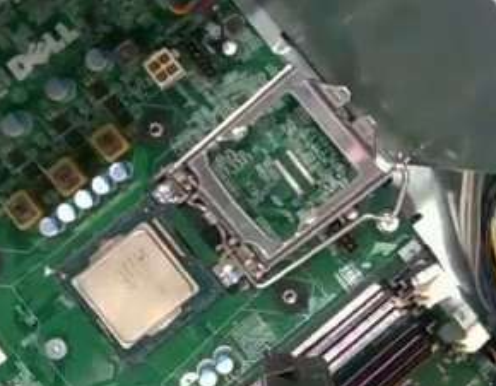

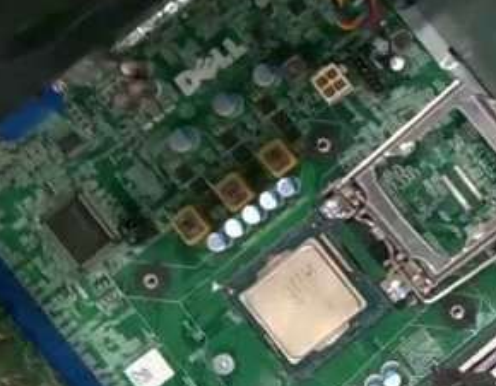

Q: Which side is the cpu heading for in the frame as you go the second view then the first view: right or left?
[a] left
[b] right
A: a
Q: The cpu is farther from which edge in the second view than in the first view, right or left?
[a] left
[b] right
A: a
